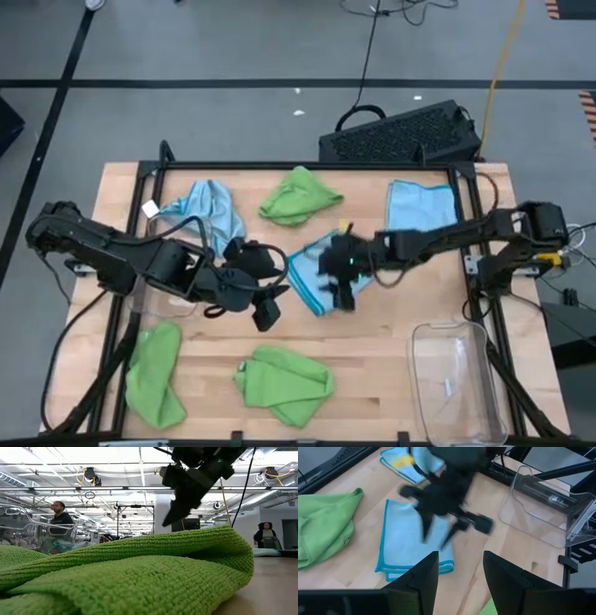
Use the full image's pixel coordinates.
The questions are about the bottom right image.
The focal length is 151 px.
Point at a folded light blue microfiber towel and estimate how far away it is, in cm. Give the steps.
Pixel: (412, 538)
Endpoints: (380, 539), (453, 550)
Apparent span = sqrt((453 - 380)^2 + (550 - 539)^2) = 74 px
Physical span ≈ 18.5 cm
Depth = focal length * physical span / apparent span = 151 * 18.5 / 74 = 37.8 cm
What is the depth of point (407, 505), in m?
0.448
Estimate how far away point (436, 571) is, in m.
0.093
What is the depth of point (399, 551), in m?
0.377
